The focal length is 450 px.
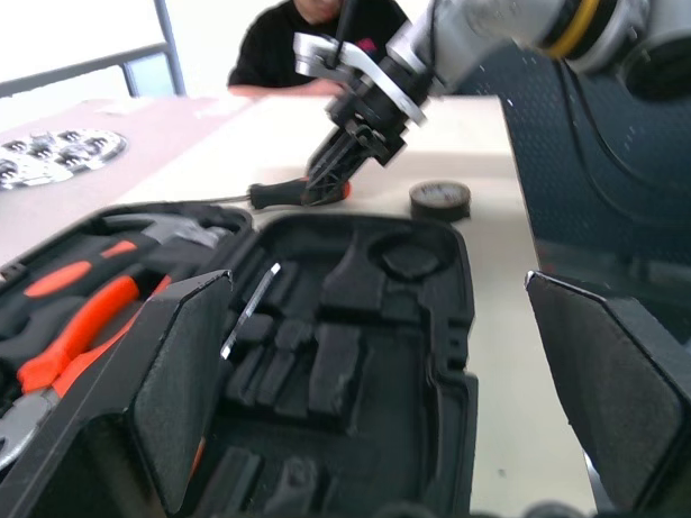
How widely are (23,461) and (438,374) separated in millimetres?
161

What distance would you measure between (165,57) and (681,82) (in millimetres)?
1290

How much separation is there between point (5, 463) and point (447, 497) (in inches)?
6.44

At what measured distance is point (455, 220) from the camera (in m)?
0.36

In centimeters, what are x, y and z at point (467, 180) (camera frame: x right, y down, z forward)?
(11.7, -7.5, 42.7)

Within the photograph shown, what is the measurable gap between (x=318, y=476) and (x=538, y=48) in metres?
0.31

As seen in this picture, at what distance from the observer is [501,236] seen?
33.8cm

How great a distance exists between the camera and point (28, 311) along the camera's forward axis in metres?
0.24

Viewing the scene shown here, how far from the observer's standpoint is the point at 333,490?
16.9 cm

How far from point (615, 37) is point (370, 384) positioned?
274mm

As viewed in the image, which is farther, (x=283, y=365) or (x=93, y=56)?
(x=93, y=56)

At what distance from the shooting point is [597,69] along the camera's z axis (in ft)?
1.02

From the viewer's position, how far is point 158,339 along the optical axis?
68 mm

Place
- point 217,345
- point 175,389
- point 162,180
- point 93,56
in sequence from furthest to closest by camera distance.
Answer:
point 93,56
point 162,180
point 217,345
point 175,389

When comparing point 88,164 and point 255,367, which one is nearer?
point 255,367

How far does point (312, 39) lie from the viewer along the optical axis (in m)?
0.32

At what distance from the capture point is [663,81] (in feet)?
0.99

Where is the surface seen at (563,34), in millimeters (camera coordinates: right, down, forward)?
(145, -150, 297)

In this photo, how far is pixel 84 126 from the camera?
67.4 centimetres

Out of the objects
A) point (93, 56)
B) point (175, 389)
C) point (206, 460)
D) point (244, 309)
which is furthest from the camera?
point (93, 56)

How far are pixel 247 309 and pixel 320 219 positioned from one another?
0.326 feet

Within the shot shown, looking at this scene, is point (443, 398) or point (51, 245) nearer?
point (443, 398)

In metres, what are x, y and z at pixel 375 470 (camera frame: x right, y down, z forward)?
(0.012, 0.084, 0.176)
